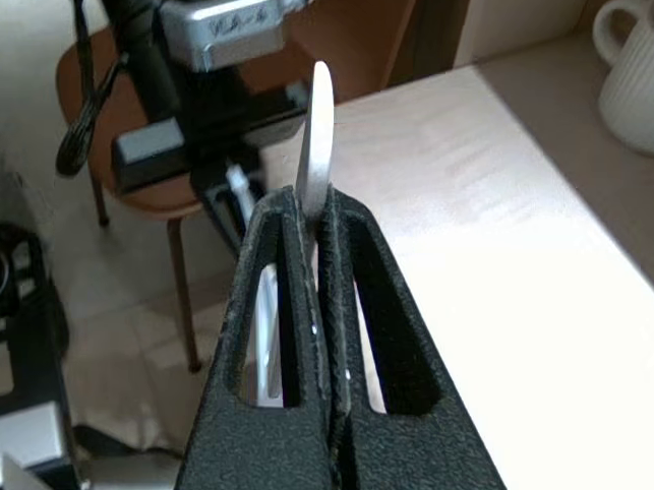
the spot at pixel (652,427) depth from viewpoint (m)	0.427
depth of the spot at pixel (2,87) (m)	1.621
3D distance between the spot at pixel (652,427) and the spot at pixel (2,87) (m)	1.669
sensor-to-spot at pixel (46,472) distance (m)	0.559
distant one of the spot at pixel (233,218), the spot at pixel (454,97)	spot at pixel (454,97)
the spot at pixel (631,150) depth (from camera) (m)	0.552
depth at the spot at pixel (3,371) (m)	0.606
